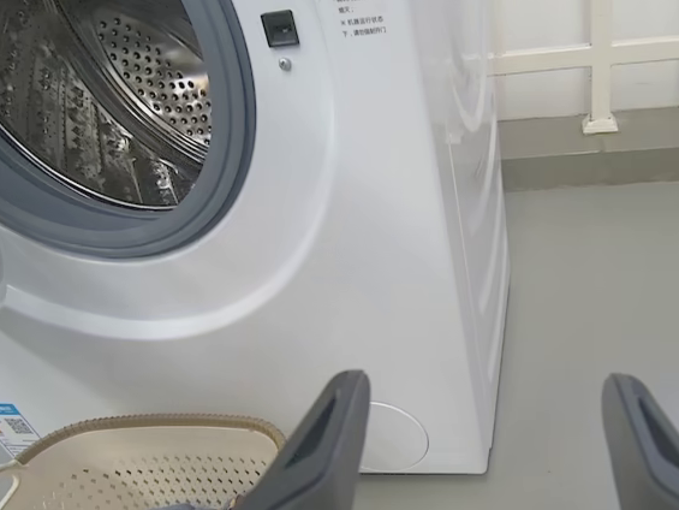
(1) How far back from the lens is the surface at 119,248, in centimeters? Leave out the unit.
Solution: 55
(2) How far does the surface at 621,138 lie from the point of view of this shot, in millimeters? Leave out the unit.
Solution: 1049
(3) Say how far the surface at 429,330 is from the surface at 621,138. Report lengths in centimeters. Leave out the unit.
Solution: 78
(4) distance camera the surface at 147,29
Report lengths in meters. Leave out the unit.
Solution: 0.72
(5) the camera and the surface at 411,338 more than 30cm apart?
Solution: Yes.
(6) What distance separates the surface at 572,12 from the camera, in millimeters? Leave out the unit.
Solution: 1051
